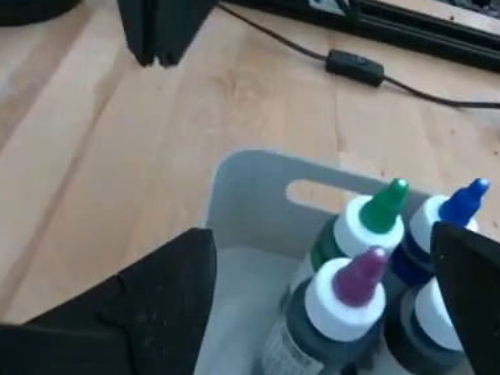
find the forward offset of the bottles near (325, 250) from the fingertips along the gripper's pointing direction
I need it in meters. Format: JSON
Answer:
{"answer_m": 0.066}
